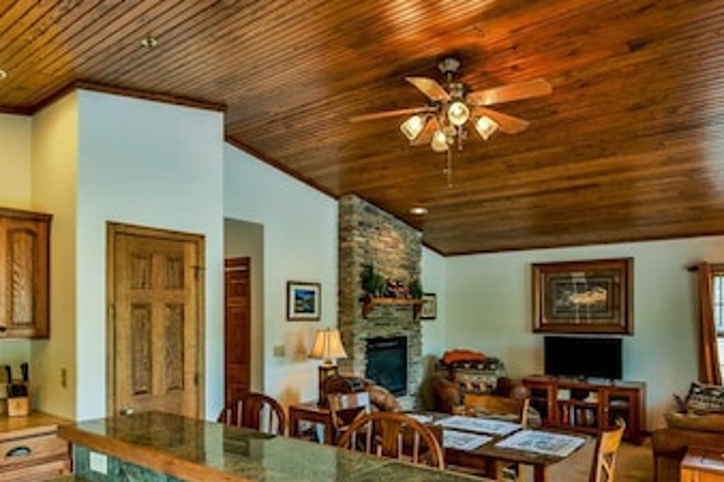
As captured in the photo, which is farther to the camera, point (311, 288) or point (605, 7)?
point (311, 288)

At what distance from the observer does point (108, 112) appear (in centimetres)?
367

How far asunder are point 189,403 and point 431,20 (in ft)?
9.39

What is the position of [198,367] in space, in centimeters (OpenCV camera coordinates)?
(-118, 92, 399)

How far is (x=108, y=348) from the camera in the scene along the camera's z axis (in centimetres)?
345

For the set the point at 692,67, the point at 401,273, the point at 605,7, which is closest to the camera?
the point at 605,7

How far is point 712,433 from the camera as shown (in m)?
4.15

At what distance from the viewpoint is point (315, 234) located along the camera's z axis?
6.37 m

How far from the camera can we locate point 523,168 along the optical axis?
558 cm

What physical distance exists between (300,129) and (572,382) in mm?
4740

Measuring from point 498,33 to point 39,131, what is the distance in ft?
9.64

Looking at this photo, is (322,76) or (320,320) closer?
(322,76)

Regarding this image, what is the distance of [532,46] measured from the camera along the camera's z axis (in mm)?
3703

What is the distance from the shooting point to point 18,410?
11.1 ft

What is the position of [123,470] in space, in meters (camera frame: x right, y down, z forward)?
(-0.82, 0.79, 1.85)

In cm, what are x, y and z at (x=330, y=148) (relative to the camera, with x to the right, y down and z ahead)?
(-30, -80, 542)

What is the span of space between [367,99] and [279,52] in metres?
1.04

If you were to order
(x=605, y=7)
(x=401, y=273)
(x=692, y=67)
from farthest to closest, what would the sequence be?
1. (x=401, y=273)
2. (x=692, y=67)
3. (x=605, y=7)

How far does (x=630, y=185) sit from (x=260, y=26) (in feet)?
13.3

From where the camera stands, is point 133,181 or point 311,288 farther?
point 311,288

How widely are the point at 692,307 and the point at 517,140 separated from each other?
3.71 metres

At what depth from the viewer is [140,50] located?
3276 millimetres

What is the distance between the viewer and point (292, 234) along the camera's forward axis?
6068 millimetres
